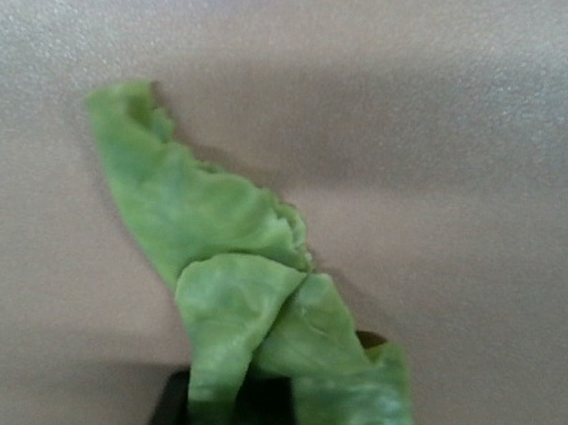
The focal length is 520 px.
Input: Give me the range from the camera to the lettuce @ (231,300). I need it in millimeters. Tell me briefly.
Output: About 128 mm from the camera.
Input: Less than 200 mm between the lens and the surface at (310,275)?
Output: Yes.
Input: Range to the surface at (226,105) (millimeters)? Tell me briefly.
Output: 134 mm.
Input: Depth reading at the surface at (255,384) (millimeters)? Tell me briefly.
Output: That's 140 mm.
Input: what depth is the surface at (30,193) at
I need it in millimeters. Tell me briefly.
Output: Close to 137 mm.
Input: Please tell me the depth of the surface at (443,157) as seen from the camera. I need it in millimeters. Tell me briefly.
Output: Close to 141 mm.
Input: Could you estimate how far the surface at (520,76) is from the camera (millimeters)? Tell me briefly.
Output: 136 mm, roughly.
